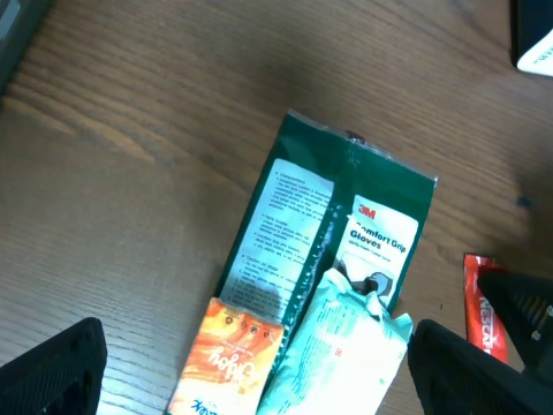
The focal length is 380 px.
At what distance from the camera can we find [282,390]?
24.6cm

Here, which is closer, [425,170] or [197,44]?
[197,44]

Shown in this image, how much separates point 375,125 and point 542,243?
0.611 feet

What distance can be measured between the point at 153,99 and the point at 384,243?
0.211 metres

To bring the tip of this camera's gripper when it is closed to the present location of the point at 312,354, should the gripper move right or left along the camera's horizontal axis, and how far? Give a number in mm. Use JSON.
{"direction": "right", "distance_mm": 30}

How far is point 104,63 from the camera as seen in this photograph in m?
0.277

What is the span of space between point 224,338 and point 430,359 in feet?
0.554

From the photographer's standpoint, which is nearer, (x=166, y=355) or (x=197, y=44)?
(x=166, y=355)

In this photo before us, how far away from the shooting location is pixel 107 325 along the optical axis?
9.98 inches

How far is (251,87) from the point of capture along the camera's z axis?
0.992ft

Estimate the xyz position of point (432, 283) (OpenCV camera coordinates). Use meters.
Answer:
(0.128, 0.062, 0.315)

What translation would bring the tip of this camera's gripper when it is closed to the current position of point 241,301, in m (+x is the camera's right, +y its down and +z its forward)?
(-0.019, 0.033, 0.172)

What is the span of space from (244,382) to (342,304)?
8.1 cm

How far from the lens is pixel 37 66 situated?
0.265 metres

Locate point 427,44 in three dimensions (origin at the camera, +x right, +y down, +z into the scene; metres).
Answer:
(0.138, -0.149, 0.348)

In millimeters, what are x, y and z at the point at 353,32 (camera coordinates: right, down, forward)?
(67, -153, 332)

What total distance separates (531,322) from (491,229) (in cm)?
8.7

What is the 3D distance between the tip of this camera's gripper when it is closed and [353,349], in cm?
17.8

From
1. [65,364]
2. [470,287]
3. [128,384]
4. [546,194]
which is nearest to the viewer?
[65,364]

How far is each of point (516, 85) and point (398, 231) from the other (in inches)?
7.73

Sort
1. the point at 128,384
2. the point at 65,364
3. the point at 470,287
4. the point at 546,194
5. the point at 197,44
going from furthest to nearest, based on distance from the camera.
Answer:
the point at 546,194
the point at 470,287
the point at 197,44
the point at 128,384
the point at 65,364

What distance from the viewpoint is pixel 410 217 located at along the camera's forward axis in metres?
0.310

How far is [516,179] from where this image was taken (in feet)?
1.144

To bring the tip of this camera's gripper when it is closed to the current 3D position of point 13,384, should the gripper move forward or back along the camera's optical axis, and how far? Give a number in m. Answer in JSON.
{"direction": "back", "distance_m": 0.034}

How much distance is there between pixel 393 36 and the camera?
341mm

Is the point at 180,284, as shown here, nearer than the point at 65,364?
No

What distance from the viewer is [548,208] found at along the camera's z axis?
0.353 meters
